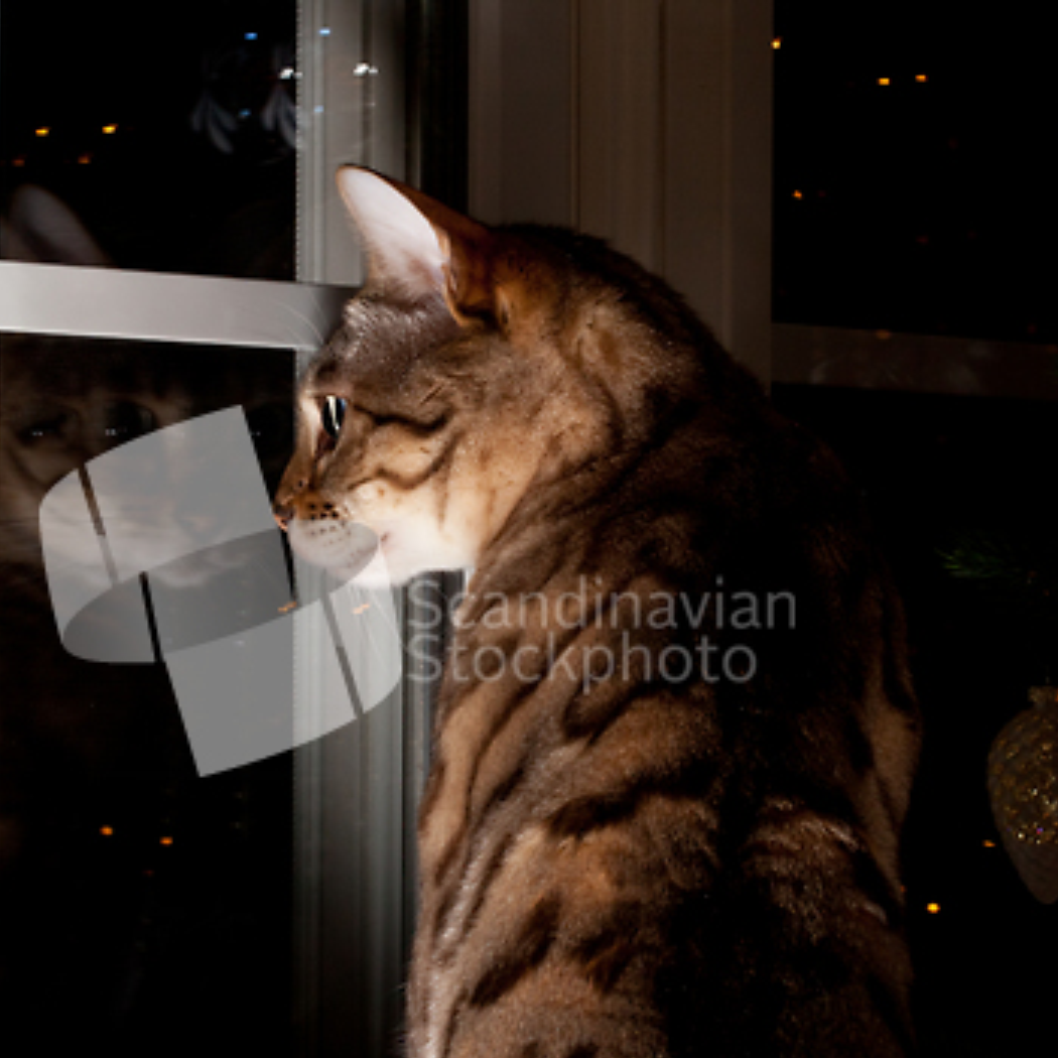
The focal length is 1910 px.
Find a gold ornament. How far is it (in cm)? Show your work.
Location: (1044, 793)
Edges: (1041, 687), (1044, 902)
Apparent size = √((1044 - 1041)² + (902 - 687)²) = 215 px
Physical size ≈ 7.5 cm
Depth = focal length · physical size / apparent size = 1910 · 7.5 / 215 = 66.6 cm
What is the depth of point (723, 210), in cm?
77.0
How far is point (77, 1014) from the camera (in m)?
0.738
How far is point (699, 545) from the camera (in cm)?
56.8
